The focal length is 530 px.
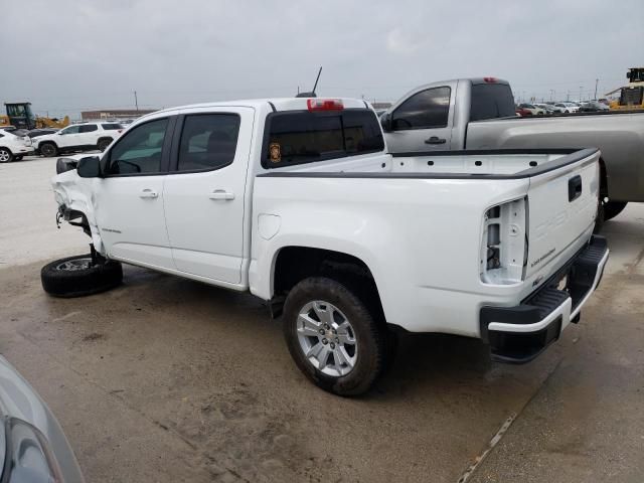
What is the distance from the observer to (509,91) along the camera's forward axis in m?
8.05

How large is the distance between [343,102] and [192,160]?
128 cm

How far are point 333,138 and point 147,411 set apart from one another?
92.8 inches

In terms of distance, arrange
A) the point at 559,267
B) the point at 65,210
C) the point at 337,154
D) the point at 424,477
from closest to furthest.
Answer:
the point at 424,477 → the point at 559,267 → the point at 337,154 → the point at 65,210

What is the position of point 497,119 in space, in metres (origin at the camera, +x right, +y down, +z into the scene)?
(2.33, -1.62, 7.07)

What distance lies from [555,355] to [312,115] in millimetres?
2455

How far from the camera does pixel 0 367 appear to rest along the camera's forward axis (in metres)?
1.99

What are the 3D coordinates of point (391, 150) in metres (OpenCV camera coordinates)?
(1.00, -1.30, 7.61)

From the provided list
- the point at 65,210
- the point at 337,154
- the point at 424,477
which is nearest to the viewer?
the point at 424,477

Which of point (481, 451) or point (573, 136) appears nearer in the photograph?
point (481, 451)

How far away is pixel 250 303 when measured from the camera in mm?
5078

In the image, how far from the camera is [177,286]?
18.5ft

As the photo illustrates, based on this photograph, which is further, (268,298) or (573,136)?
(573,136)

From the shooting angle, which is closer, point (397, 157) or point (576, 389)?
point (576, 389)

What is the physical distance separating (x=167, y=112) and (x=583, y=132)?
451 centimetres

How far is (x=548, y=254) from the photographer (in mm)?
2830

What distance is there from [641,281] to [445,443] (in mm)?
3350

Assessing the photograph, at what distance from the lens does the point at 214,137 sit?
384 centimetres

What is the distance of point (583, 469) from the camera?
2.59 meters

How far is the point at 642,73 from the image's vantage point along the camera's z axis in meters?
21.8

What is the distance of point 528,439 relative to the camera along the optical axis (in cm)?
284

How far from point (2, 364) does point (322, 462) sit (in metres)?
1.57

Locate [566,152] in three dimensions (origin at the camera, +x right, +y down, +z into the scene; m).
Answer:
(1.76, -0.64, 3.84)
